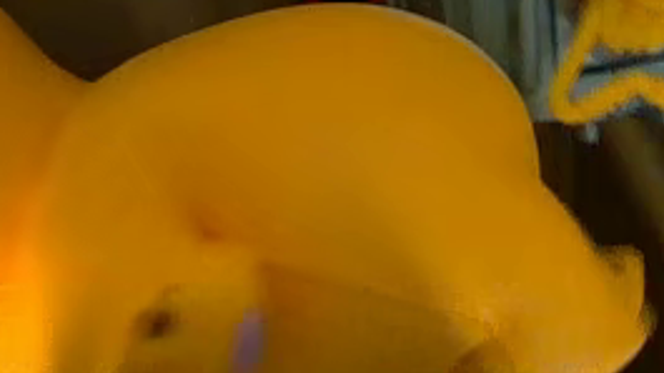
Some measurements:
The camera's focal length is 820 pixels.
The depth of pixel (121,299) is 7.5 cm.
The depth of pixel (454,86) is 8.3 cm.
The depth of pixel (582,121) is 10.6 cm.
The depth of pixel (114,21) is 16.2 cm.
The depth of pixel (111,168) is 7.9 cm.
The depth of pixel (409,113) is 8.0 cm.
